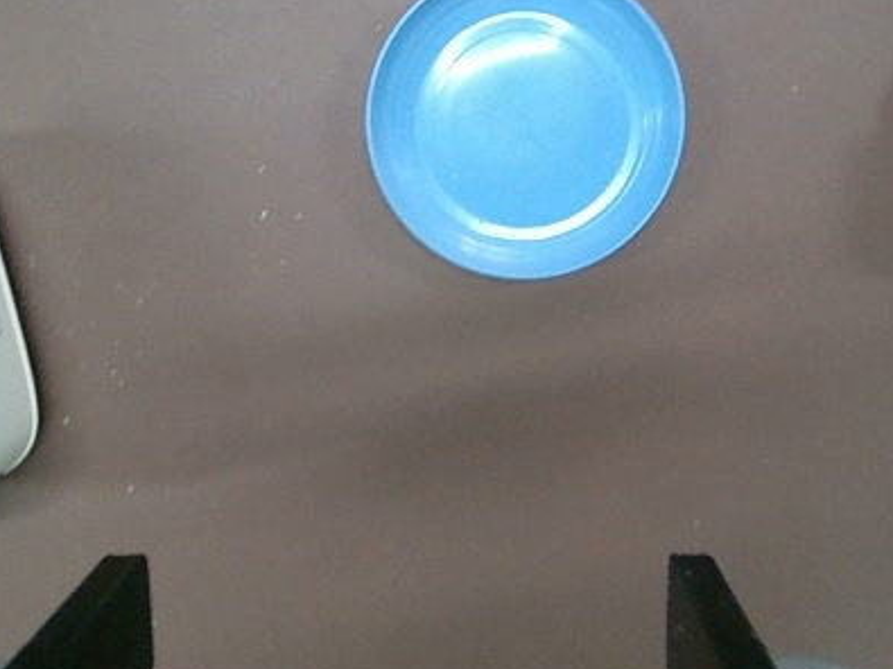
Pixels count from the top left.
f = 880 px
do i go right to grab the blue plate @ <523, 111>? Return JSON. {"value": true}
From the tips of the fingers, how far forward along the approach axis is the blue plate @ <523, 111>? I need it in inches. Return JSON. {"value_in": 16.1}
